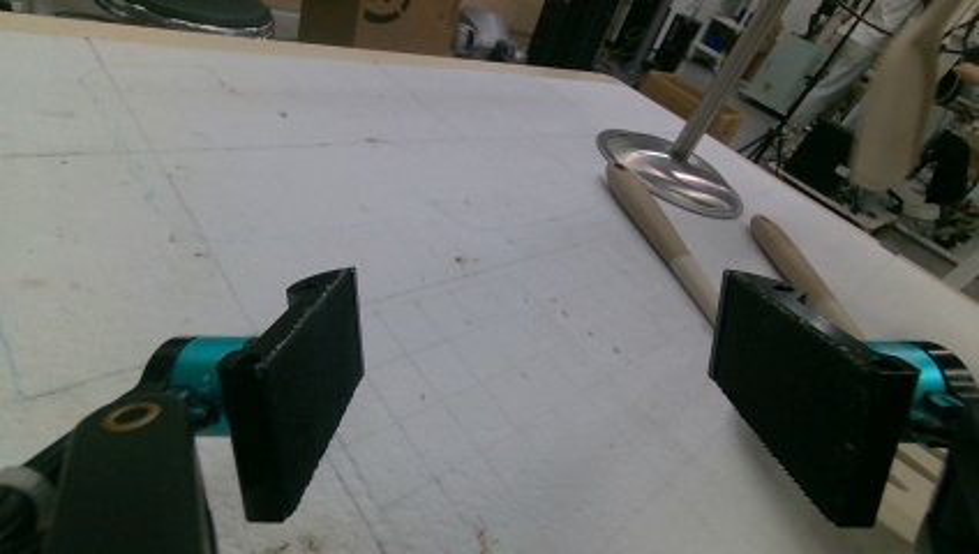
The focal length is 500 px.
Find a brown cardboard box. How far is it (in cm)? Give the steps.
Position in the image: (402, 26)
Endpoints: (301, 27), (453, 27)
Size in the image = 453 - 301 = 152 px
True size ≈ 56.5 cm
Distance = focal length × true size / size in the image = 500 × 56.5 / 152 = 185.9 cm
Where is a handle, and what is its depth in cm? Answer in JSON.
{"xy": [638, 201], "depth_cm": 35.5}
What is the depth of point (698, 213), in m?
0.41
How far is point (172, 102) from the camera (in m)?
0.28
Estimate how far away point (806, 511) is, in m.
0.20
